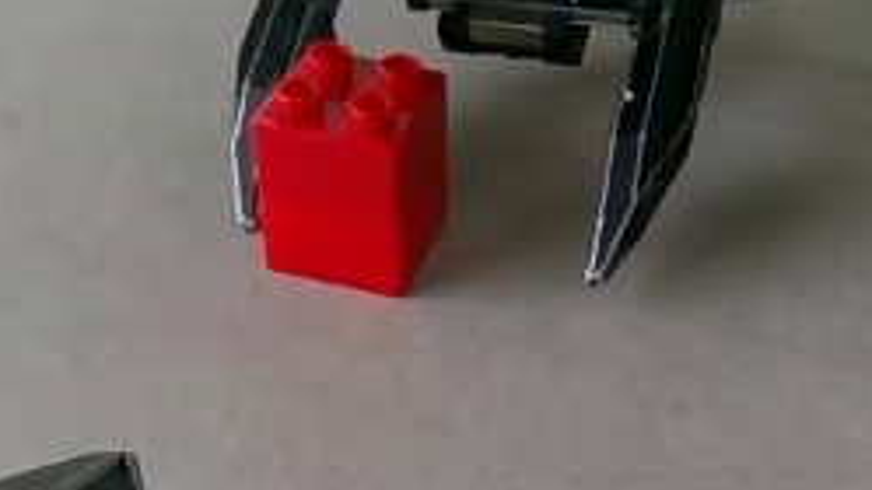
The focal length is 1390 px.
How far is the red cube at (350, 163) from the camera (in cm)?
28.0
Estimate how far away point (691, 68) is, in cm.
28.8
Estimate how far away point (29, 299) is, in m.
0.284
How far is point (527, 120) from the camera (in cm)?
33.7
